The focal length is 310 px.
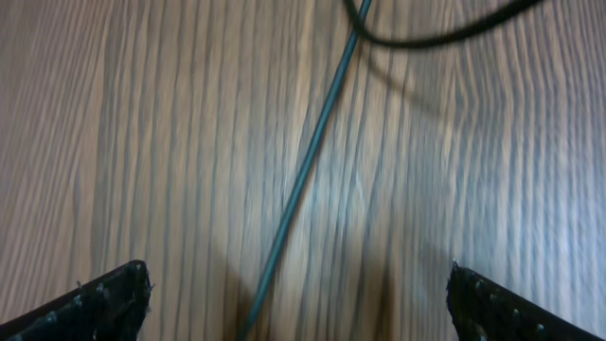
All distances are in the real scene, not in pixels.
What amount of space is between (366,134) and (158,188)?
0.107 m

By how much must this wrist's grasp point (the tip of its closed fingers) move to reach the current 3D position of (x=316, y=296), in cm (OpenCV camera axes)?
(0.6, 1.9, 3.5)

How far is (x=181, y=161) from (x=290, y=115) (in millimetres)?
60

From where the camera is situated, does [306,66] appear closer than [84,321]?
No

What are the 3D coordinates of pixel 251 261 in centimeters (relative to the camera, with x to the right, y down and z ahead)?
(-2.4, 4.1, 13.9)

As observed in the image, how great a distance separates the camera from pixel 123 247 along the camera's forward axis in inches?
6.04

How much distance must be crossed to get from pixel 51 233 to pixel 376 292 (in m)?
0.171

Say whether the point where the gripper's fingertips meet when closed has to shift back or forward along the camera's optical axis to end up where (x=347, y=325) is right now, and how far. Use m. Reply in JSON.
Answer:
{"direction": "forward", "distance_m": 0.030}

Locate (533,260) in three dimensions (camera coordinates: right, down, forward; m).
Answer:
(0.088, 0.034, 0.117)

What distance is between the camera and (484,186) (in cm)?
12.5

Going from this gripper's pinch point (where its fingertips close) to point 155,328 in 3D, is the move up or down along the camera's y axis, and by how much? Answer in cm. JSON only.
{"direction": "down", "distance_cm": 3.9}

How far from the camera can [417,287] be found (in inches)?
4.84

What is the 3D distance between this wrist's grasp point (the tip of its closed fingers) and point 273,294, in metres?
0.045

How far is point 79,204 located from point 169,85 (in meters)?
0.080

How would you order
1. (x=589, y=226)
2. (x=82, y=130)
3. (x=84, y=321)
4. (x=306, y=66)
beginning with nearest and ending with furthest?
(x=84, y=321), (x=589, y=226), (x=306, y=66), (x=82, y=130)

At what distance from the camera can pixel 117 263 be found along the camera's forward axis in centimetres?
15.2

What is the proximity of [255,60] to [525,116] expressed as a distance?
12.7cm

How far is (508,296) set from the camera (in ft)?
0.237

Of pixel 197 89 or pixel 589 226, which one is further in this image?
pixel 197 89

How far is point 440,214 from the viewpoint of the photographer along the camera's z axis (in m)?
0.127

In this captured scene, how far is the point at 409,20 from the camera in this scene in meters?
0.146

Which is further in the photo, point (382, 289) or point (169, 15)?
point (169, 15)

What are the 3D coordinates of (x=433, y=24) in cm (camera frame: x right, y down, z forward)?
(6.1, -6.9, 14.3)

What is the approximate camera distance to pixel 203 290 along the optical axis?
141 mm

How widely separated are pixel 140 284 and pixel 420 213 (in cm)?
10.5

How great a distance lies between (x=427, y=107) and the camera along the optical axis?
0.447 ft

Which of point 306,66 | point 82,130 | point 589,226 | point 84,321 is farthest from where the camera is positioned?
point 82,130
